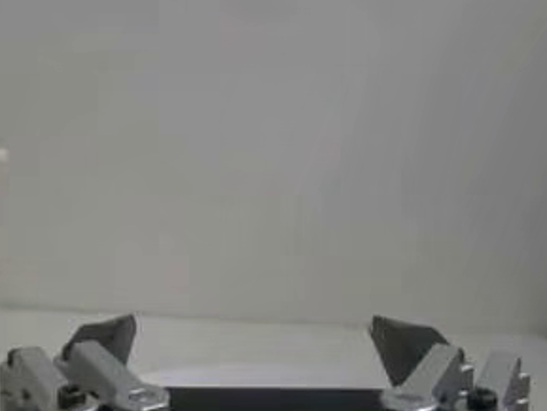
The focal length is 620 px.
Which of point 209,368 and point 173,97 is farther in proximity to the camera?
point 173,97

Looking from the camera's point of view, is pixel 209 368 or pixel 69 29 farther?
pixel 69 29

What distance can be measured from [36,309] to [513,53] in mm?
585

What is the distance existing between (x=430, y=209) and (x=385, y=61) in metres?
0.164

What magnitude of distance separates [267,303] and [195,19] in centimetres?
31.6

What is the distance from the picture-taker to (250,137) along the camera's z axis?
0.663 meters

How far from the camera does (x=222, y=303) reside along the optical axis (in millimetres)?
685

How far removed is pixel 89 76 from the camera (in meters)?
0.654

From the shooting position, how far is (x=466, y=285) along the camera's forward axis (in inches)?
27.19

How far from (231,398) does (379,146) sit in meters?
0.532

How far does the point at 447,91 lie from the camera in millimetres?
661

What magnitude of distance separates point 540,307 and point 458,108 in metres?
0.234

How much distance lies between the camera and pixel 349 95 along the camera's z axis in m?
0.659

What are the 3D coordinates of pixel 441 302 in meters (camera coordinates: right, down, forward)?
(0.181, 0.104, 0.693)

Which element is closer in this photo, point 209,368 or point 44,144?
point 209,368

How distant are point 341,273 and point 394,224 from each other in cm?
7.8

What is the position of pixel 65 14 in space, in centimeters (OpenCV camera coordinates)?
(-22.5, -20.6, 64.6)

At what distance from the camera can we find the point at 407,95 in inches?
26.00

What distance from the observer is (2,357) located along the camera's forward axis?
0.545 metres

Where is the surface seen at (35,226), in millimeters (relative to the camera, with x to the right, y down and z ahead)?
(-267, 23, 676)

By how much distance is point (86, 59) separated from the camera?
0.652 meters
